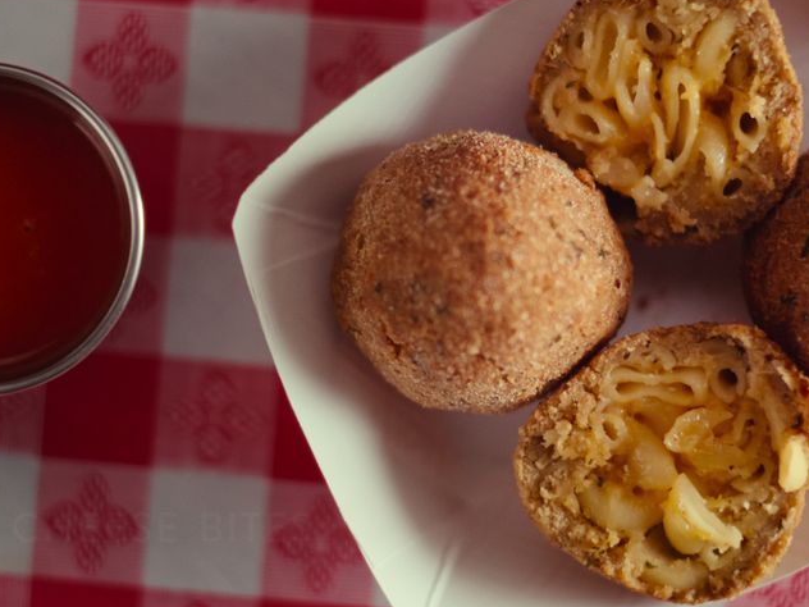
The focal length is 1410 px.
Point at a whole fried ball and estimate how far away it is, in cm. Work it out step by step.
Position in the image: (479, 270)
Endpoints: (334, 270), (630, 273)
Span in pixels = √((630 - 334)² + (273 - 270)²) = 296 px
Physical span ≈ 5.4 cm
Depth = focal length × physical span / span in pixels = 1410 × 5.4 / 296 = 25.7 cm
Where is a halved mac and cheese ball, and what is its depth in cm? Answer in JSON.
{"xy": [677, 459], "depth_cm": 26.9}
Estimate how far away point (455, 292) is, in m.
0.251
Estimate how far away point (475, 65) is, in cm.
28.9
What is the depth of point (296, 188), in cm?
28.1
